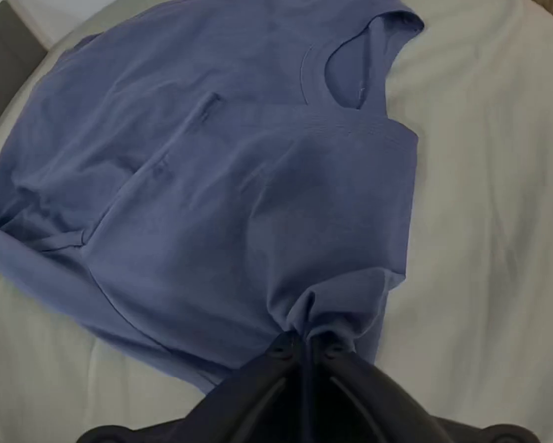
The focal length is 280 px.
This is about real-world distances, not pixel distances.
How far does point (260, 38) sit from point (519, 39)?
0.258m

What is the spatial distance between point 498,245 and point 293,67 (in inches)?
7.52

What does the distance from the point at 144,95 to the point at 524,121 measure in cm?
30.8

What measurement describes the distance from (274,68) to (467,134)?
154 mm

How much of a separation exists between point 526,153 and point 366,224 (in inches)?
4.73

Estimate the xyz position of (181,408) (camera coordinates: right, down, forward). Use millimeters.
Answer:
(-55, 104, 131)

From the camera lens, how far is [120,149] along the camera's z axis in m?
0.220

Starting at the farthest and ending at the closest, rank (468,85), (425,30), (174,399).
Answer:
(425,30) → (468,85) → (174,399)

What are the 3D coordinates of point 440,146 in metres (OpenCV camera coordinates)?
(0.097, -0.045, 0.145)

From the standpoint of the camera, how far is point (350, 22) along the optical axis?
8.09 inches

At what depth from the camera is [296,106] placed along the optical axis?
18.5cm

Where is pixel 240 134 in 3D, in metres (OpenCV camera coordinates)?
(-0.026, -0.060, 0.187)

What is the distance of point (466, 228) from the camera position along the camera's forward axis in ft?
0.403

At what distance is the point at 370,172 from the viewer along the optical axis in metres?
0.147

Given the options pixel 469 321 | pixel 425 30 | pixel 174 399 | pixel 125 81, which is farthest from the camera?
pixel 125 81

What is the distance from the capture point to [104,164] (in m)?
0.219

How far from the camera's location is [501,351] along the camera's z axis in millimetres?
95

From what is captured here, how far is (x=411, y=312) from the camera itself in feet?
0.383

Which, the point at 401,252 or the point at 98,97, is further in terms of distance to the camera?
the point at 98,97

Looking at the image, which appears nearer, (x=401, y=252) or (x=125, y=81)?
(x=401, y=252)

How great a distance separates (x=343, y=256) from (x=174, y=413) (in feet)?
0.423

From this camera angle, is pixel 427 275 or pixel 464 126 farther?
pixel 464 126

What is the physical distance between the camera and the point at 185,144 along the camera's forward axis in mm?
198
